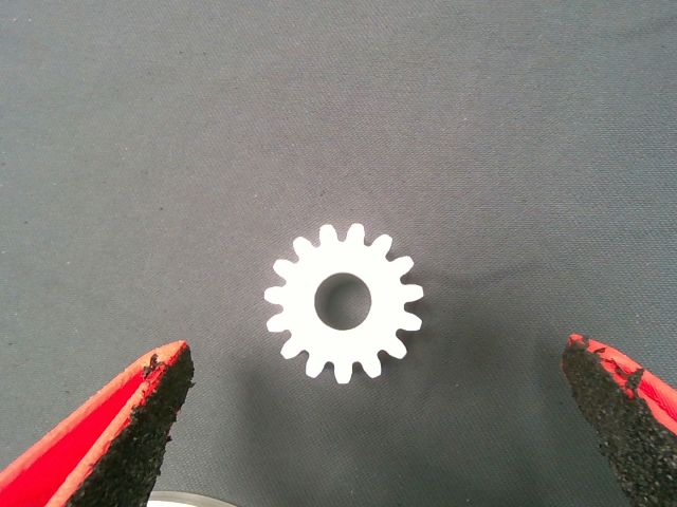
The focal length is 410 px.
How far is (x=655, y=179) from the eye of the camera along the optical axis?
128mm

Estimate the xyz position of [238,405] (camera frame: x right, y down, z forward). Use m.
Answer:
(-0.034, 0.050, 0.128)

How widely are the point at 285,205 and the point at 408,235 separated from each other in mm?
43

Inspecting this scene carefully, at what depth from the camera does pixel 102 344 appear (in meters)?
0.137

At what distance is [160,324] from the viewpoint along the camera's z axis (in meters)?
0.136

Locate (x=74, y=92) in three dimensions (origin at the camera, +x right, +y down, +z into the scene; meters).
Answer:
(-0.103, -0.060, 0.154)

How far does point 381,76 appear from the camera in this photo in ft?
0.465

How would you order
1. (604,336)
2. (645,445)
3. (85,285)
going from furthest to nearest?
(85,285) → (604,336) → (645,445)

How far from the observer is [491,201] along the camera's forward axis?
0.132 m

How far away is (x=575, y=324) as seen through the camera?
123mm

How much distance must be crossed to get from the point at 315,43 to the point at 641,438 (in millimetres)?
146

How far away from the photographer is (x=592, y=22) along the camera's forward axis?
0.451 feet

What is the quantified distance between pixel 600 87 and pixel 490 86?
36 mm

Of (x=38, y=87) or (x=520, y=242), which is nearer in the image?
(x=520, y=242)

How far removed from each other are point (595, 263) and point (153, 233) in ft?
0.479

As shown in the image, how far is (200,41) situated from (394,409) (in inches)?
5.79

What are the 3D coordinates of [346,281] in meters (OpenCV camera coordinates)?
(0.000, 0.011, 0.131)

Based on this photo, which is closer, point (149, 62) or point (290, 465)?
point (290, 465)

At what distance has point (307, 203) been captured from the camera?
138 mm

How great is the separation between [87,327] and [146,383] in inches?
3.11

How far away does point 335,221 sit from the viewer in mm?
136

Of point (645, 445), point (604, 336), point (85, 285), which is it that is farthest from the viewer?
point (85, 285)

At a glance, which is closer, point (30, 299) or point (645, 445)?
point (645, 445)
